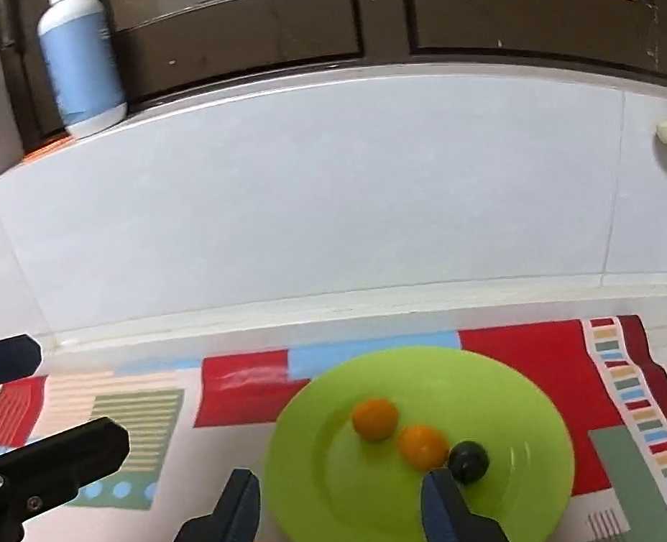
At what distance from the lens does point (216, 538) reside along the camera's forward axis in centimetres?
8.0

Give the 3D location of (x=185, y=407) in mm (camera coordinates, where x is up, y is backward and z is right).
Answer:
(-120, -373, -136)

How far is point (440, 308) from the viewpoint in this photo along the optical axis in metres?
0.388

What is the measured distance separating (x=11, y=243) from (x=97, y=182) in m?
0.132

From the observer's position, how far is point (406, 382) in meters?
0.351

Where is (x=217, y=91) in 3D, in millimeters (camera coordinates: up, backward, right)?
(159, -354, -98)

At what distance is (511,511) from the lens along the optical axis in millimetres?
231

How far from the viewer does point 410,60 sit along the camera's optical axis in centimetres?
36.1

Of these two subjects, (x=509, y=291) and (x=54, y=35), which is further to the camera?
(x=509, y=291)

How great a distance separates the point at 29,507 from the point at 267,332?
1.040 feet

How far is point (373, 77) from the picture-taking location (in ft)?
1.033

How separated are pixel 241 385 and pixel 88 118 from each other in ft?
0.917

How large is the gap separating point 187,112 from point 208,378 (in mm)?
237

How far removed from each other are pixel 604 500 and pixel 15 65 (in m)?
0.655

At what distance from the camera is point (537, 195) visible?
35.0 centimetres

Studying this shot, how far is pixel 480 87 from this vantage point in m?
0.311

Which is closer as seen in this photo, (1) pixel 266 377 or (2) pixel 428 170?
(2) pixel 428 170

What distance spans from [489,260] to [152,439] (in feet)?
1.109

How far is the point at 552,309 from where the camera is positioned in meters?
0.381

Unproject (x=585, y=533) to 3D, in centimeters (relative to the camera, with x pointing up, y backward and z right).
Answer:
(-16.1, -21.5, 16.6)

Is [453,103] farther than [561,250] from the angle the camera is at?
No
